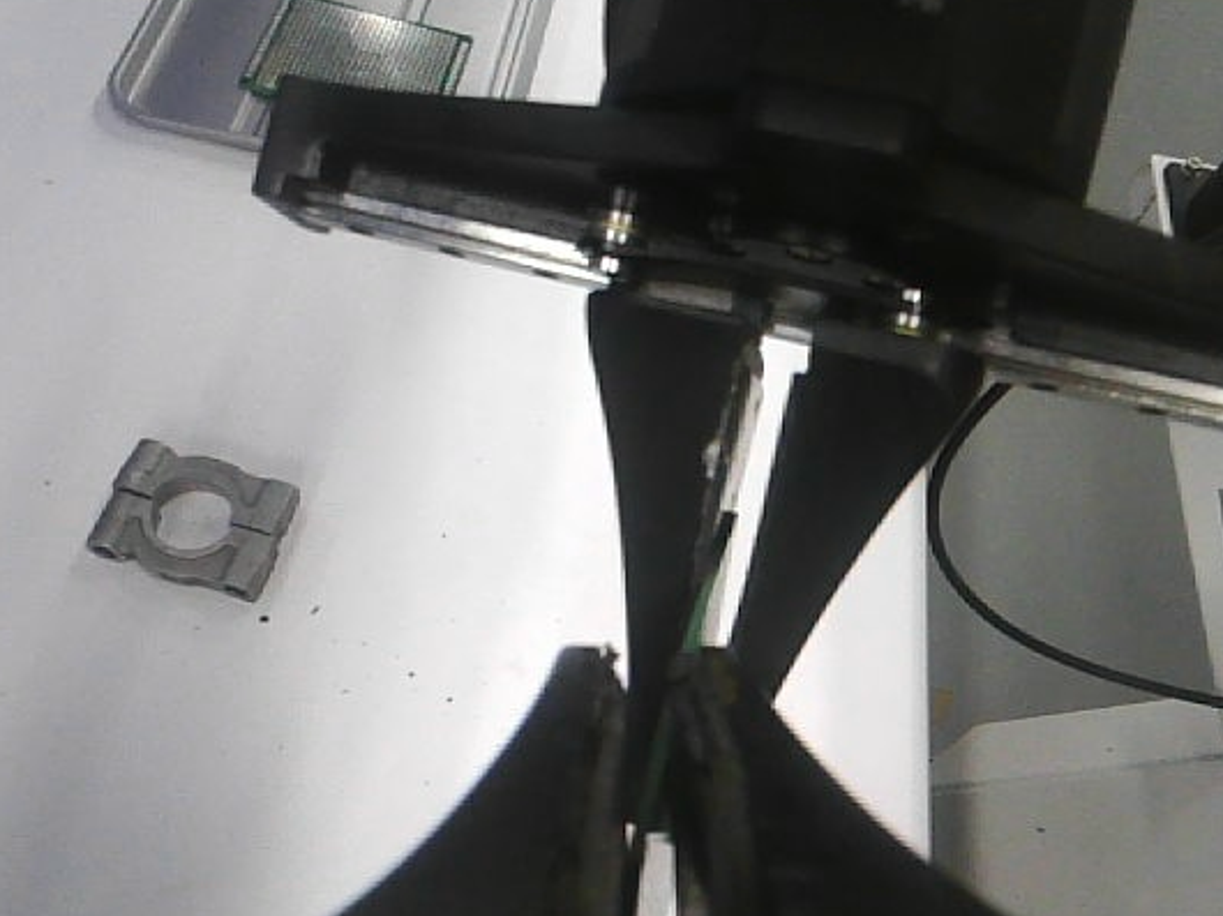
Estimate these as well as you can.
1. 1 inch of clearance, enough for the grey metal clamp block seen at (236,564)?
No
